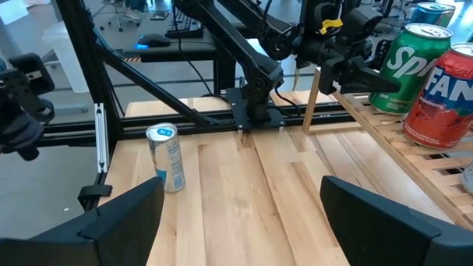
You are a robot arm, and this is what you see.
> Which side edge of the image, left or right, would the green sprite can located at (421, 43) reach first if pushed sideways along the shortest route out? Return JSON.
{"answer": "right"}
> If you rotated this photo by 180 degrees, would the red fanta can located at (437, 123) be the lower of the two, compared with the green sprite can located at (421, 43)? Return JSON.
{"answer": "no"}
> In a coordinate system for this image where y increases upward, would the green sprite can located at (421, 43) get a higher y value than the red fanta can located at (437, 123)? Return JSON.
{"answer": "yes"}
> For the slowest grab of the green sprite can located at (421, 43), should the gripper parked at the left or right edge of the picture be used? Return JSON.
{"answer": "left"}
